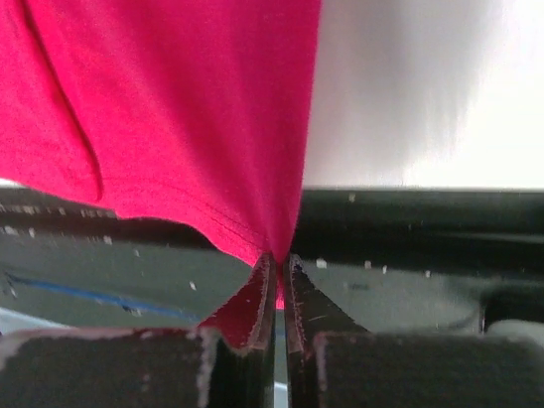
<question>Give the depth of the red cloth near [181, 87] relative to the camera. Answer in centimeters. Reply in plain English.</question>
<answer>14.8 cm.</answer>
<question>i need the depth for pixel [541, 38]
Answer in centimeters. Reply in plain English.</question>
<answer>Roughly 9.9 cm from the viewpoint.</answer>
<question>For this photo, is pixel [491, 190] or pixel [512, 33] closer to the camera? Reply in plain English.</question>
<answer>That would be pixel [512, 33].</answer>
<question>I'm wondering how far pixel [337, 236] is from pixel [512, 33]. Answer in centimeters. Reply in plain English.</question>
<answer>10.0 cm</answer>
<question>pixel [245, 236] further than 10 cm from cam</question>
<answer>Yes</answer>
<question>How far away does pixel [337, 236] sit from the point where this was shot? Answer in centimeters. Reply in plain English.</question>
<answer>Looks like 17.3 cm.</answer>
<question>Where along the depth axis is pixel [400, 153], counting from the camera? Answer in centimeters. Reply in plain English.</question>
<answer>Roughly 13.6 cm from the viewpoint.</answer>
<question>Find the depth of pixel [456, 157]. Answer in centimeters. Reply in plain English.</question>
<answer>Close to 12.8 cm.</answer>
